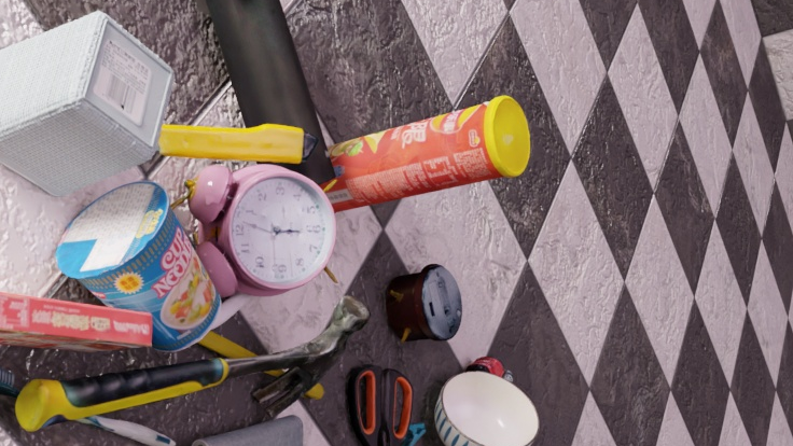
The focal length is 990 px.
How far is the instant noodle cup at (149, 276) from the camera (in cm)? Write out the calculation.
Opposite edges: (80, 211), (214, 320)
Physical span parallel to the image plane: about 13.3 cm
Span in pixels = sqrt((214 - 80)^2 + (320 - 211)^2) = 173 px
Distance = focal length * physical span / span in pixels = 990 * 13.3 / 173 = 76.1 cm
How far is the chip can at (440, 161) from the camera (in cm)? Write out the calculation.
Opposite edges: (325, 187), (531, 146)
Physical span parallel to the image plane: about 20.0 cm
Span in pixels = sqrt((531 - 325)^2 + (187 - 146)^2) = 210 px
Distance = focal length * physical span / span in pixels = 990 * 20.0 / 210 = 94.3 cm
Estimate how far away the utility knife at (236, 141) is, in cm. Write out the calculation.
Opposite edges: (159, 137), (315, 144)
Physical span parallel to the image plane: about 13.5 cm
Span in pixels = sqrt((315 - 159)^2 + (144 - 137)^2) = 156 px
Distance = focal length * physical span / span in pixels = 990 * 13.5 / 156 = 85.7 cm
